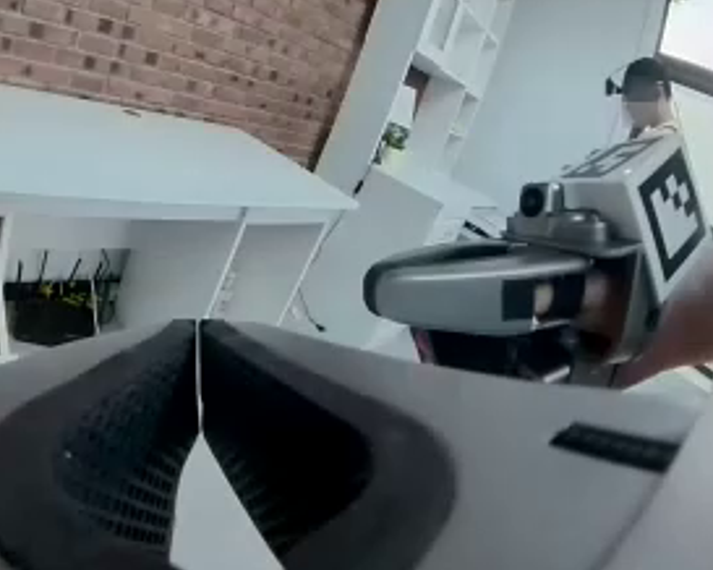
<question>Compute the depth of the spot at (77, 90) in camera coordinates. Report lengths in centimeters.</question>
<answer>82.5 centimeters</answer>
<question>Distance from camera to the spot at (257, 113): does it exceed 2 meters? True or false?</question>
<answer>false</answer>
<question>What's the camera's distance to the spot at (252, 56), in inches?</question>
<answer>49.0 inches</answer>
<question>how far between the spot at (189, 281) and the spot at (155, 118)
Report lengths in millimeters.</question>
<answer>515 millimeters</answer>
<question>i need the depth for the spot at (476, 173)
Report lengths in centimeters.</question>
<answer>262.0 centimeters</answer>
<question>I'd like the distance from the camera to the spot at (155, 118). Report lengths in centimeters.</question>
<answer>101.9 centimeters</answer>
